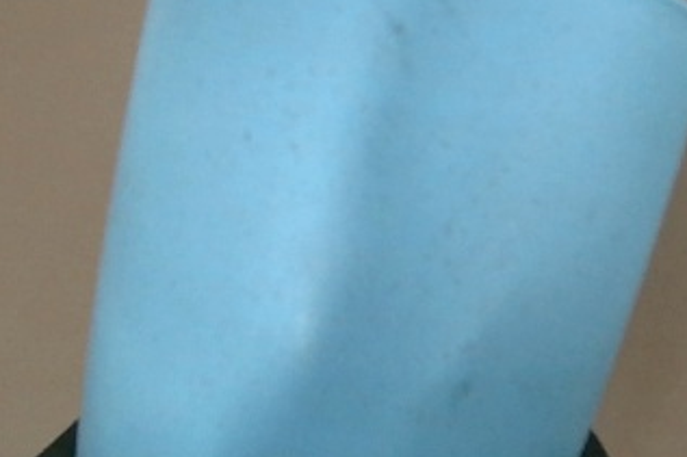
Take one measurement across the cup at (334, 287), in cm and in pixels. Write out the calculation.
True size: about 7.5 cm
Edges: (107, 240), (616, 347)
Size in pixels = sqrt((616 - 107)^2 + (347 - 240)^2) = 520 px
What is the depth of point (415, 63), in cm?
9.8
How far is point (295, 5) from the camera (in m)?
0.100
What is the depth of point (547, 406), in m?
0.114
